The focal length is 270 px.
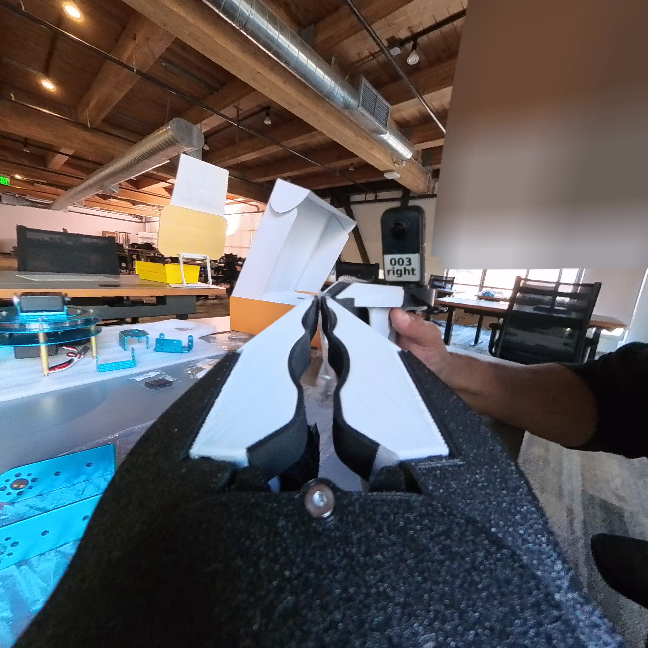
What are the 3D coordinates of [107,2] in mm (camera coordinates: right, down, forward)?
(-2303, -3425, 2896)

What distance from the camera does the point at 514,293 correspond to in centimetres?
194.4

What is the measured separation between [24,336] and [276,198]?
0.454 meters

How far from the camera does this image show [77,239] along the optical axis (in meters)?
1.668

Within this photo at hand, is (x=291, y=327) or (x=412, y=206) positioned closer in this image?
(x=291, y=327)

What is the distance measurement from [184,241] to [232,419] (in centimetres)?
148.5

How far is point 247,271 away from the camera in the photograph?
0.633 metres

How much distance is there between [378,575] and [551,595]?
0.086 feet

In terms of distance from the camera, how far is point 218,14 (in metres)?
2.333

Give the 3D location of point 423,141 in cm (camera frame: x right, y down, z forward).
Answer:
(165.4, -305.2, 454.0)

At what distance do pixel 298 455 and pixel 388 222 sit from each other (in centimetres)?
26.5

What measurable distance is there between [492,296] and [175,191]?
383.6 cm

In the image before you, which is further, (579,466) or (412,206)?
(579,466)

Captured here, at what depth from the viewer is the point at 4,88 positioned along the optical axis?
450.7 cm

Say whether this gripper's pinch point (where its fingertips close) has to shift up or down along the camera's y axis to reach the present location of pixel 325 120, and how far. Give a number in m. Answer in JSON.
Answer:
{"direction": "up", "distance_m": 2.600}

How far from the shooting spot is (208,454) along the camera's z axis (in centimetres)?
6.3

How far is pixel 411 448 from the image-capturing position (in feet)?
0.213

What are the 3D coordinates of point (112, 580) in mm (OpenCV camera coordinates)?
(-33, 40, 42)

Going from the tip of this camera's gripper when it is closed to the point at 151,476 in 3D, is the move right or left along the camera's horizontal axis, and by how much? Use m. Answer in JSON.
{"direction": "left", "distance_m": 0.037}

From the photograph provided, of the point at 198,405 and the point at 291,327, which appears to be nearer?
the point at 198,405

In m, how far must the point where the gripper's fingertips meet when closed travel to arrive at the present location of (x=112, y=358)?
0.437

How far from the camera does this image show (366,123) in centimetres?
345.6

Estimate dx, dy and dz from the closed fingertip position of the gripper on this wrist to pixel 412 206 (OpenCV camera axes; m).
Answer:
(0.090, -0.104, 0.122)

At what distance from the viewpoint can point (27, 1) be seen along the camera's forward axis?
2952 millimetres

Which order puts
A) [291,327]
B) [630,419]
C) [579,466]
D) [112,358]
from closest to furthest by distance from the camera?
[291,327] → [630,419] → [112,358] → [579,466]

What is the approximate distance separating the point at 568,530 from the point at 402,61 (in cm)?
454.7

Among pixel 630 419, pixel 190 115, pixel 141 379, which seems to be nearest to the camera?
pixel 630 419
